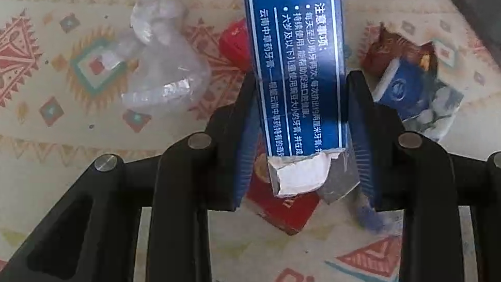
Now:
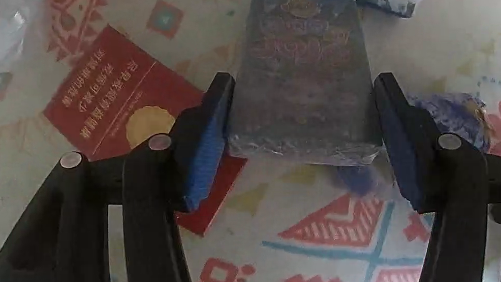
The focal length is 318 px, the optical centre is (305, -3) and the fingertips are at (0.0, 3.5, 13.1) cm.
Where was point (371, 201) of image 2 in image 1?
[396, 247]
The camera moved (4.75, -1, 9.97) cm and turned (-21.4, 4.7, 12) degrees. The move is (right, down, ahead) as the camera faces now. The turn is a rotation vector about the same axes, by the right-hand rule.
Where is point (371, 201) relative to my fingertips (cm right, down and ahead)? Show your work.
Match in image 1: (396, 247)
Lens distortion: too large to triangulate
Estimated depth ≈ 13.4 cm
Right of the camera ≈ 3.3 cm
Down from the camera ≈ 10.3 cm
From the fingertips = (right, down, depth) - fingertips = (3.3, 10.3, 13.4) - (0.0, 3.5, 13.1) = (3.3, 6.8, 0.3) cm
If I closed now, would that point be between the fingertips? no
